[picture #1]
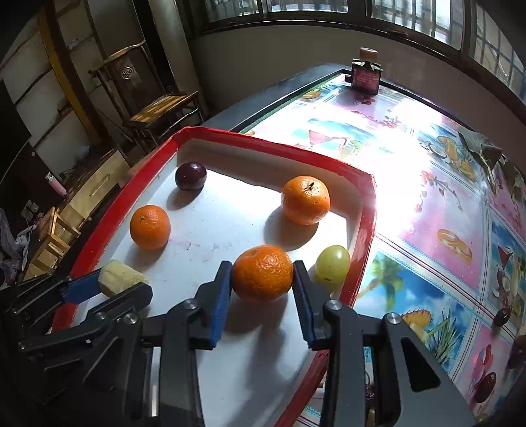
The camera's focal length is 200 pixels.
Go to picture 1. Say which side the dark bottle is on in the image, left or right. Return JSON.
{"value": "right"}
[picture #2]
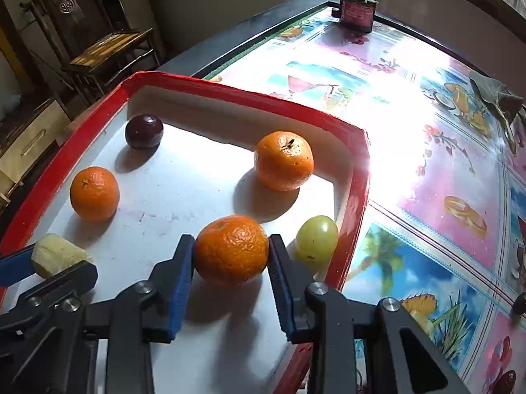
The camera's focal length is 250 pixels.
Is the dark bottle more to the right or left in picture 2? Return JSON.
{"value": "right"}
